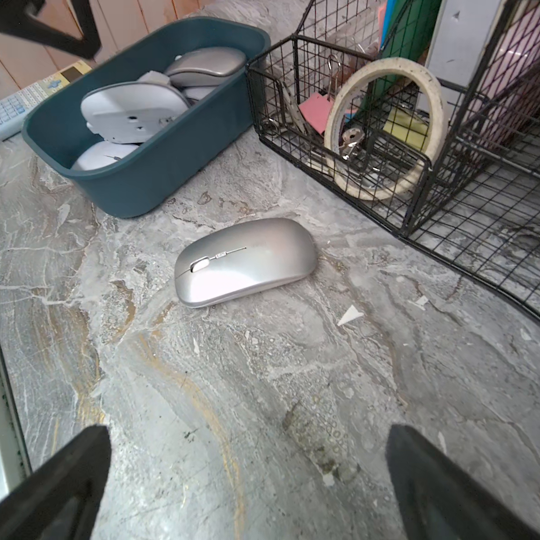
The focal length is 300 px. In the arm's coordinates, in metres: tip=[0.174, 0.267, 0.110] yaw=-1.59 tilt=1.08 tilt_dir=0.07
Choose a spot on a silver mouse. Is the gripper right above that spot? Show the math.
Silver mouse: at (260, 253)
Going straight down, the gripper lands at: (282, 467)
Gap right in the picture ≈ -0.008 m
Gap up in the picture ≈ 0.125 m
Picture right, in the arm's axes = (cos(yaw), sin(yaw)) = (cos(-1.59), sin(-1.59)) = (-0.019, -1.000)
Picture up, in the arm's axes = (-sin(yaw), cos(yaw)) = (1.000, -0.019)
Move = gap right · picture right + gap up · picture up = -0.008 · (-0.019, -1.000) + 0.125 · (1.000, -0.019) = (0.125, 0.006) m
Target = tip + move = (0.174, 0.267) + (0.125, 0.006) = (0.299, 0.273) m
Length of the move = √(0.125² + 0.006²) = 0.125 m
Lined up (within 0.02 m)? 0.125 ≥ 0.02, so no
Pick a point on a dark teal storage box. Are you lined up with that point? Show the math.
Dark teal storage box: at (127, 187)
Going straight down, the gripper lands at: (282, 467)
Gap right in the picture ≈ -0.122 m
Gap up in the picture ≈ 0.190 m
Picture right, in the arm's axes = (cos(yaw), sin(yaw)) = (cos(-1.59), sin(-1.59)) = (-0.019, -1.000)
Picture up, in the arm's axes = (-sin(yaw), cos(yaw)) = (1.000, -0.019)
Move = gap right · picture right + gap up · picture up = -0.122 · (-0.019, -1.000) + 0.190 · (1.000, -0.019) = (0.192, 0.118) m
Target = tip + move = (0.174, 0.267) + (0.192, 0.118) = (0.366, 0.385) m
Length of the move = √(0.192² + 0.118²) = 0.225 m
Lined up (within 0.02 m)? 0.225 ≥ 0.02, so no
